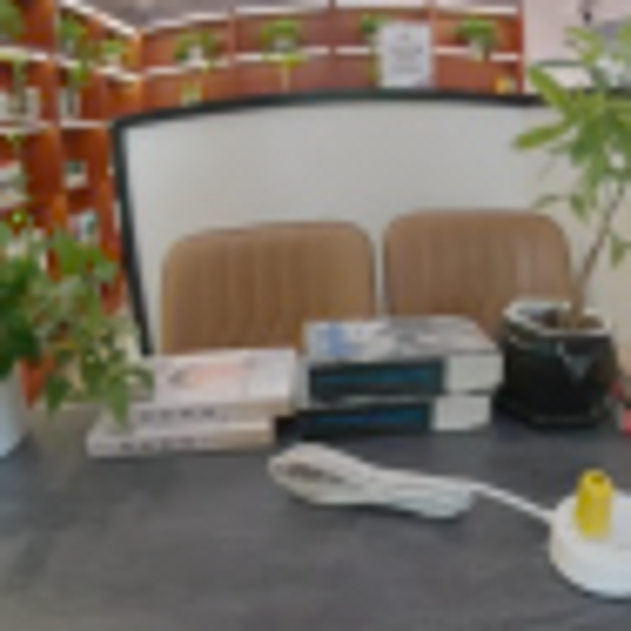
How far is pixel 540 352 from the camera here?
1.879ft

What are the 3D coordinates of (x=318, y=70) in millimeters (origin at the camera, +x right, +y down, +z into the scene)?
(-14, -2112, 4697)

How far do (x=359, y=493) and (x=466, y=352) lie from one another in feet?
0.666

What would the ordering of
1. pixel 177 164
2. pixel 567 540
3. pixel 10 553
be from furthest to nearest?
pixel 177 164 → pixel 10 553 → pixel 567 540

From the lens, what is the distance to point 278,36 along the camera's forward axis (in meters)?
4.612

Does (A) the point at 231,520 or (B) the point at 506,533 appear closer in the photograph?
(B) the point at 506,533

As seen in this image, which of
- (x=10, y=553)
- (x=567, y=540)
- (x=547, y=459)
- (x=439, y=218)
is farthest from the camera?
(x=439, y=218)

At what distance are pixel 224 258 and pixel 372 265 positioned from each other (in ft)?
0.917

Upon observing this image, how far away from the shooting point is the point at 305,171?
162.9 centimetres

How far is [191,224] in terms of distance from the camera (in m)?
1.675

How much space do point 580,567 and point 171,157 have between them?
1535mm

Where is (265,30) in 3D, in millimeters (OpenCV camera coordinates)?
(-471, -2486, 4595)

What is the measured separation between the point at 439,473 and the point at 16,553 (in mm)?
411

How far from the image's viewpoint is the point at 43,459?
0.625m

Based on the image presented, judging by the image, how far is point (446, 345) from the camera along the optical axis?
0.620 meters

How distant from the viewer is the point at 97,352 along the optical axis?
25.02 inches

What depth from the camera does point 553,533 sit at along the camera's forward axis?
1.297ft

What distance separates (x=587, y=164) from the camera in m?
0.540

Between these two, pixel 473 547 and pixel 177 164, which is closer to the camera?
pixel 473 547

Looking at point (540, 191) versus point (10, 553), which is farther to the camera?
point (540, 191)

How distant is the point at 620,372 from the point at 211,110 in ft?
4.345

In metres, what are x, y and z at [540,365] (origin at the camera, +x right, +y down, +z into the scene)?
(0.231, 0.045, 0.575)

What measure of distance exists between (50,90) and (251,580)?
135.43 inches
